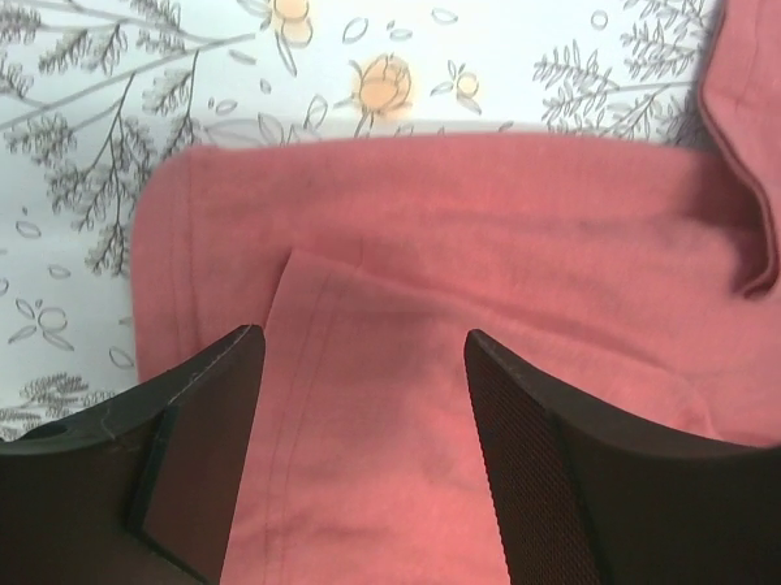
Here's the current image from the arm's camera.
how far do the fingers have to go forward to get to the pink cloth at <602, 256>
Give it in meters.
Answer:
0.035 m
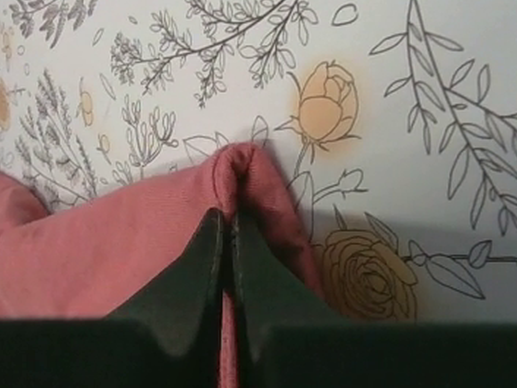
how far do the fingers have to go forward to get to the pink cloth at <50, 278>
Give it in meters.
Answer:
0.043 m
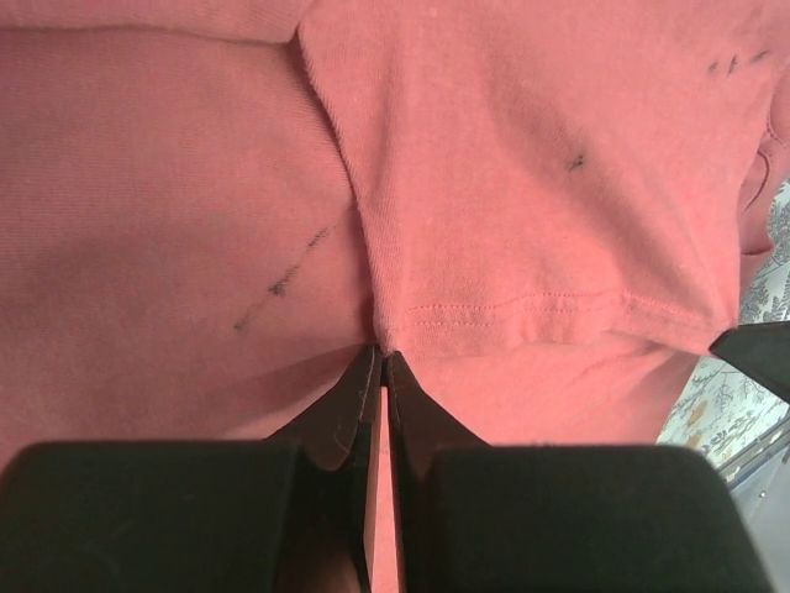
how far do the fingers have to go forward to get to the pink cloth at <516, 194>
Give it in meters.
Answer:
0.043 m
